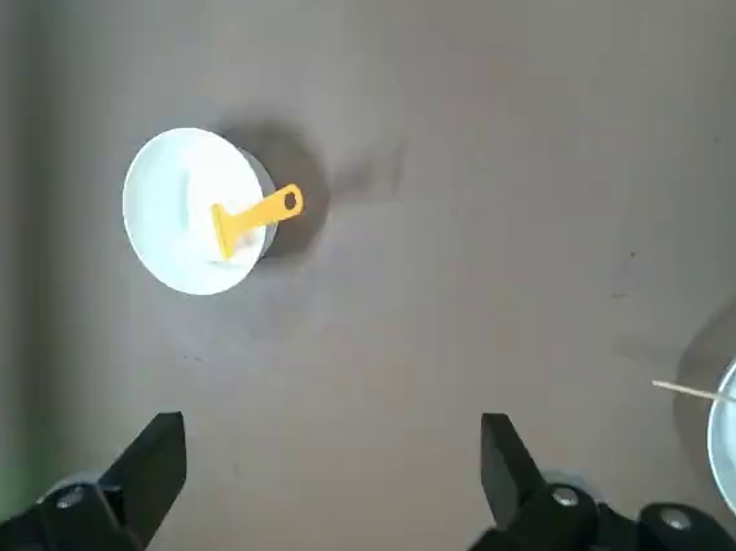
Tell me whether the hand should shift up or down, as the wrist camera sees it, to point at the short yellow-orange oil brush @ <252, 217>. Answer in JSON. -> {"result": "up"}
